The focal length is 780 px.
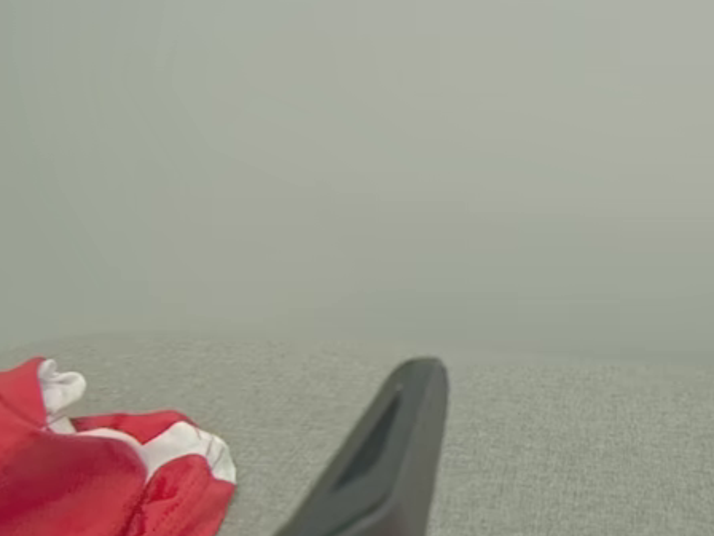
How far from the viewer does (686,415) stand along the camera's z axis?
0.347m

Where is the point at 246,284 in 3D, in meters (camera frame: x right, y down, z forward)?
(-0.100, 0.019, 0.822)

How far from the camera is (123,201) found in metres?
0.832

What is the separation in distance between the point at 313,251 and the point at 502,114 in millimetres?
227

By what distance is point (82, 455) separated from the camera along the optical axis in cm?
28.5

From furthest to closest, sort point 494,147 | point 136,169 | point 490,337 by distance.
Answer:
point 136,169 > point 490,337 > point 494,147

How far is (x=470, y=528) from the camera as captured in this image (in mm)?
287

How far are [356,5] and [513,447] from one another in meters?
0.455

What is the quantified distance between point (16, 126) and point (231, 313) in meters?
0.247

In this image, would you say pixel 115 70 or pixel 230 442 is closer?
pixel 230 442

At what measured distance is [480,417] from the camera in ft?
1.189

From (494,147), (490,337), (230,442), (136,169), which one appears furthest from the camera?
(136,169)

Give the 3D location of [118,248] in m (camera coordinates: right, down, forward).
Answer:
(-0.216, -0.015, 0.855)

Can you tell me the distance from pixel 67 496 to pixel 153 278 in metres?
0.580

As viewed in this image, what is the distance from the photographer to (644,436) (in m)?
0.334

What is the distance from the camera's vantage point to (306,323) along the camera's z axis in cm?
81.4

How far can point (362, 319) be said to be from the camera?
788mm

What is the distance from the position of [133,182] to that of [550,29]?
41.2cm

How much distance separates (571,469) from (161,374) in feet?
0.745

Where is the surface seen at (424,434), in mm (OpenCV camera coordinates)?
(8, 19, 92)

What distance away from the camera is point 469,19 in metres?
0.648
